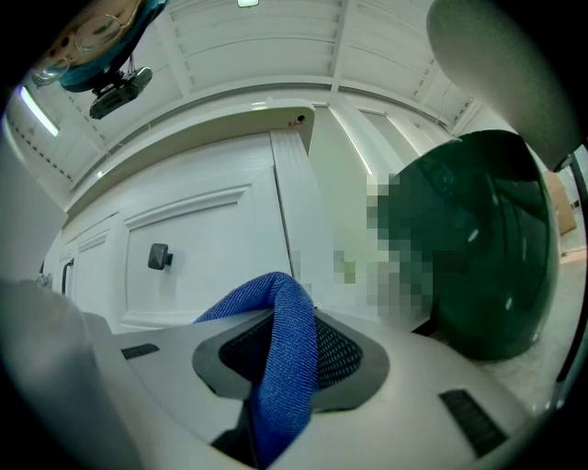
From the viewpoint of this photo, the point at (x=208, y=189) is 16.2 cm away.
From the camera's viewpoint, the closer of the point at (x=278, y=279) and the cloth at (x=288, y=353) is the cloth at (x=288, y=353).
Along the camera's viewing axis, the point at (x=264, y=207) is 16.1 cm out.
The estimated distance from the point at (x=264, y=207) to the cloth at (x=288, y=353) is 14.5 cm.
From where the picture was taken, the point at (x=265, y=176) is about 17.3 cm away.
